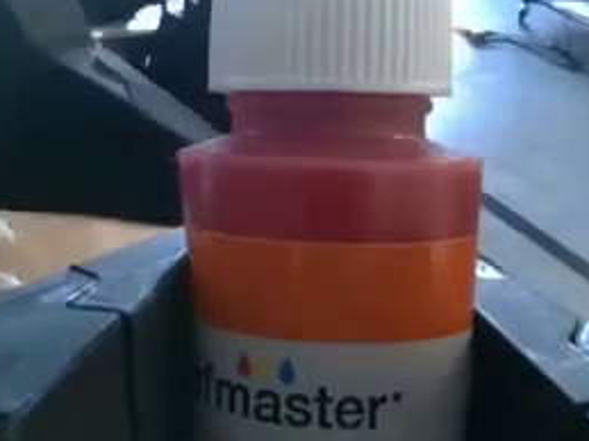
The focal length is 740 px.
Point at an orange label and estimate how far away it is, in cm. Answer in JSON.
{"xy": [312, 292], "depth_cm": 7.0}
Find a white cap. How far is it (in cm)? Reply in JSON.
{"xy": [328, 17], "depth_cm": 7.3}
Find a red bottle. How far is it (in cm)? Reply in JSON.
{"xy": [333, 205], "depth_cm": 6.9}
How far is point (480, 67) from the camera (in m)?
2.96
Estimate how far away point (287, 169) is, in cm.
7.0
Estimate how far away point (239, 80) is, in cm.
7.7
